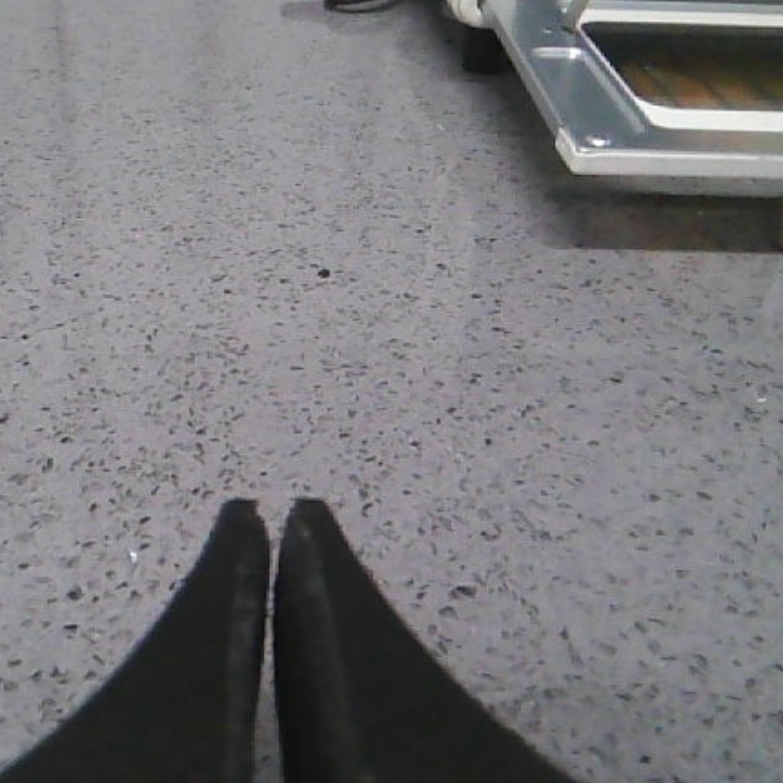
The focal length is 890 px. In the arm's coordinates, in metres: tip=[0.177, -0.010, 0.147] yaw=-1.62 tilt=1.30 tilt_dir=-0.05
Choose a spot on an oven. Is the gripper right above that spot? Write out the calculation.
Oven: at (612, 13)
Spot straight below the gripper: (261, 748)
Gap right in the image: about 0.136 m
Gap up in the image: about 0.288 m
Image right, in the arm's axes = (cos(yaw), sin(yaw)) = (cos(-1.62), sin(-1.62)) = (-0.049, -0.999)
Image up, in the arm's axes = (-sin(yaw), cos(yaw)) = (0.999, -0.049)
Move = gap right * image right + gap up * image up = 0.136 * (-0.049, -0.999) + 0.288 * (0.999, -0.049) = (0.281, -0.150) m
Goal = tip + move = (0.177, -0.010) + (0.281, -0.150) = (0.458, -0.160) m
Length of the move = sqrt(0.281^2 + (-0.150)^2) = 0.319 m
Lined up (within 0.02 m)? 0.319 >= 0.02, so no
